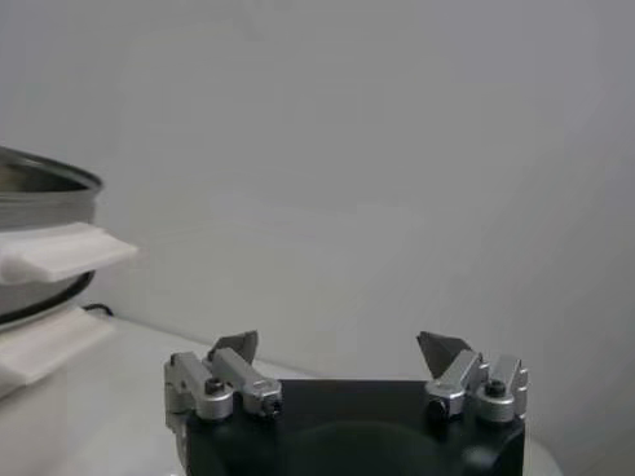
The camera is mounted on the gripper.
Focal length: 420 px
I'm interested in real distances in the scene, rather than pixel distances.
The vector from point (279, 360) to point (499, 413) has a length of 0.46 m.
The vector from point (261, 97) to point (542, 44) has a length of 0.33 m.
The vector from point (8, 163) to point (64, 114) has a length of 0.22 m.
The photo places point (279, 360) at a depth of 0.58 m.
The depth at point (71, 228) is 0.26 m.
Looking through the camera, point (542, 44) is about 0.47 m away.
